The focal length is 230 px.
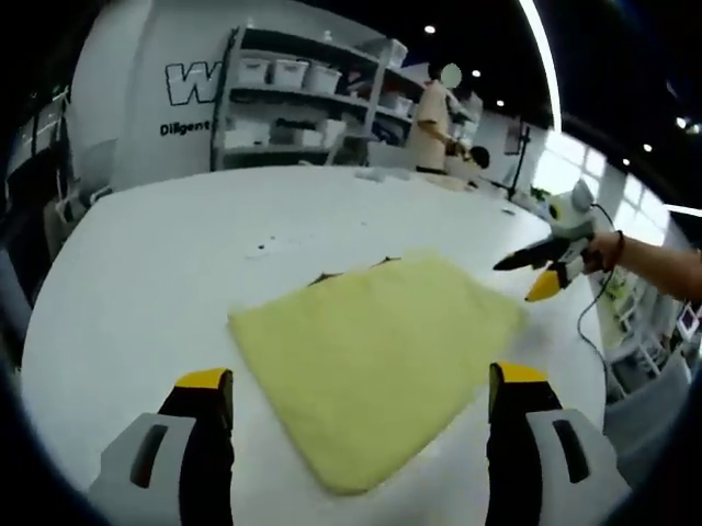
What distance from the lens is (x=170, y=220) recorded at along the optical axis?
0.362 metres

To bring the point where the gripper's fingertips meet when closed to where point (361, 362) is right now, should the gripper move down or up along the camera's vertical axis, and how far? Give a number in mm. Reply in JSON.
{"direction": "down", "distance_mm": 43}

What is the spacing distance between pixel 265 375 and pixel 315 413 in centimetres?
5.4

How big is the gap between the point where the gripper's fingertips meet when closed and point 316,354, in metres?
0.094

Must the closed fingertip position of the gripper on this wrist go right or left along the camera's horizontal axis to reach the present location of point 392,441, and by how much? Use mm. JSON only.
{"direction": "right", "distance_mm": 31}

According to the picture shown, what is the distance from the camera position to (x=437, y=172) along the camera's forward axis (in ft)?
5.168

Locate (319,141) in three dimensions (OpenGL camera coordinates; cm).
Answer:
(-36.4, 121.2, -210.9)

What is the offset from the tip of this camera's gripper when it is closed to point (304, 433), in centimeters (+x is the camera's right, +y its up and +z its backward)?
(-3.6, -7.7, -1.3)

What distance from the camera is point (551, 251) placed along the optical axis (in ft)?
0.805

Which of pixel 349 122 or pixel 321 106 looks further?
pixel 349 122

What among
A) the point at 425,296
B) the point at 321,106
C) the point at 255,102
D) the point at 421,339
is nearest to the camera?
the point at 421,339

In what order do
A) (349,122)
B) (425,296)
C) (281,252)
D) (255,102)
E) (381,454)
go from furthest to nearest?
1. (349,122)
2. (255,102)
3. (281,252)
4. (425,296)
5. (381,454)

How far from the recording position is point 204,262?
285 millimetres

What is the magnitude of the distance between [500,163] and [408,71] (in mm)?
3194

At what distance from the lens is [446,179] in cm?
142.3

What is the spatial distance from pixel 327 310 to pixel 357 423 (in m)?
0.131

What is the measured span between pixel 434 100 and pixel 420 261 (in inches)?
59.57

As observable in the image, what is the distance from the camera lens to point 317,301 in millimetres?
264

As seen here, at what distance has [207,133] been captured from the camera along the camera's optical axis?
1.700 m

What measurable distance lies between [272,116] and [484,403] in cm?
276.3

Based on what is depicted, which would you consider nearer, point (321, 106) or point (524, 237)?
point (524, 237)

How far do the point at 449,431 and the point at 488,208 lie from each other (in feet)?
3.618

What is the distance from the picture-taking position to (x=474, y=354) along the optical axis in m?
0.234

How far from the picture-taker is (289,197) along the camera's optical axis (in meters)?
0.554

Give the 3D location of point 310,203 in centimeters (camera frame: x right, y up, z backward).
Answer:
(-10.9, 14.3, -54.6)

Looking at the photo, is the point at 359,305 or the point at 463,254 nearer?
the point at 359,305

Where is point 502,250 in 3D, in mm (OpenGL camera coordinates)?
(404, 33, -551)
